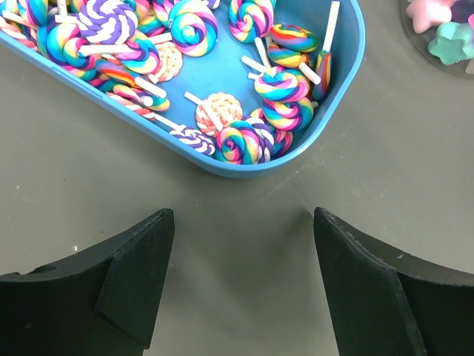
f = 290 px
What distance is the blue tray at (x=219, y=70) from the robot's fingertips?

102mm.

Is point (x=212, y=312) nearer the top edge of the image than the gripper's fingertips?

No.

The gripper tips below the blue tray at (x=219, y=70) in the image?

Yes.

